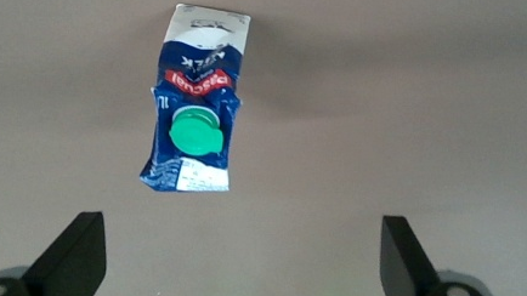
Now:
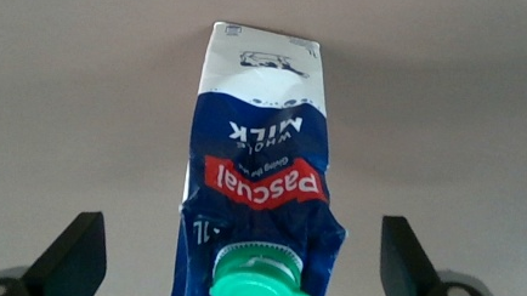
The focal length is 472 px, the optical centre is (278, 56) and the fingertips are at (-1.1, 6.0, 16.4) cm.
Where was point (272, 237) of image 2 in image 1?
[202, 105]
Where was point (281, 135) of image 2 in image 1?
[211, 60]
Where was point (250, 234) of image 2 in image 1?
[191, 103]
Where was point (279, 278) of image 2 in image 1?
[205, 122]
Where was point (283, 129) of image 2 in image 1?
[213, 57]
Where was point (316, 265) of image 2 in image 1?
[225, 119]
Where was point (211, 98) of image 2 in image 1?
[172, 44]
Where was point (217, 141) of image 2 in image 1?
[174, 65]
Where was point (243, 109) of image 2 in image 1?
[191, 50]
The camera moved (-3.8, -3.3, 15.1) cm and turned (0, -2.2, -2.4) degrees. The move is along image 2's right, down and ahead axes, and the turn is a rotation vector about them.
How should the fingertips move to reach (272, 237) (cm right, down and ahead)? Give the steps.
In image 1: (202, 105)
Lens distortion: small
With the camera's turn undone = (202, 105) rotated by (0, 2.2, 2.4) degrees = (219, 102)
Parallax in y = 102 - 237 = -135 px
Pixels from centre = 102 - 56 = 46 px
Depth = (focal length × move down - pixels from centre × move ahead) / parallax = (472 × (-3.3) - 46 × 15.1) / (-135) = (-1557.6 - 694.6) / (-135) = -2252.2 / (-135) = 16.7 cm
Right of the camera = (x - centre x) × depth / focal length = (272 - 278) × 16.7 / 472 = -0.2 cm
Down from the camera = (y - centre y) × depth / focal length = (237 - 56) × 16.7 / 472 = 6.4 cm
Offset = (right, down, depth) - fingertips = (-0.2, 6.4, 16.7) - (-1.1, 6.0, 16.4) = (0.9, 0.4, 0.3) cm
Between the fingers? yes
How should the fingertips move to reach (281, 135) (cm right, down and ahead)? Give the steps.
In image 1: (211, 60)
Lens distortion: small
With the camera's turn undone = (211, 60) rotated by (0, 2.2, 2.4) degrees = (229, 58)
Parallax in y = 58 - 135 = -77 px
Pixels from centre = 58 - 56 = 2 px
Depth = (focal length × move down - pixels from centre × move ahead) / parallax = (472 × (-3.3) - 2 × 15.1) / (-77) = (-1557.6 - 30.2) / (-77) = -1587.8 / (-77) = 20.6 cm
Right of the camera = (x - centre x) × depth / focal length = (281 - 278) × 20.6 / 472 = 0.1 cm
Down from the camera = (y - centre y) × depth / focal length = (135 - 56) × 20.6 / 472 = 3.4 cm
Offset = (right, down, depth) - fingertips = (0.1, 3.4, 20.6) - (-1.1, 6.0, 16.4) = (1.2, -2.6, 4.2) cm
Between the fingers? no
